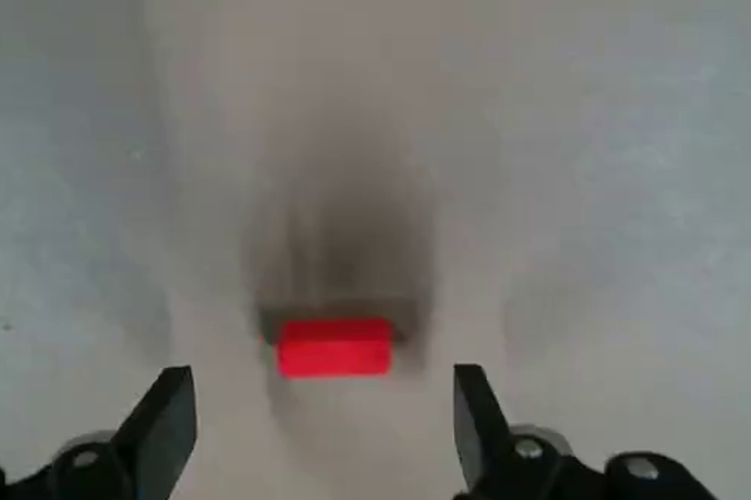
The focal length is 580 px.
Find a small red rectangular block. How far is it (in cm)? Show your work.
Position in the image: (333, 347)
Edges: (277, 349), (390, 346)
Span in the image = √((390 - 277)² + (349 - 346)²) = 113 px
Physical span ≈ 3.2 cm
Distance = focal length · physical span / span in the image = 580 · 3.2 / 113 = 16.4 cm
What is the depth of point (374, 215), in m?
0.16
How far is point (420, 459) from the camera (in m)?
0.18
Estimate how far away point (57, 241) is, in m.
0.17
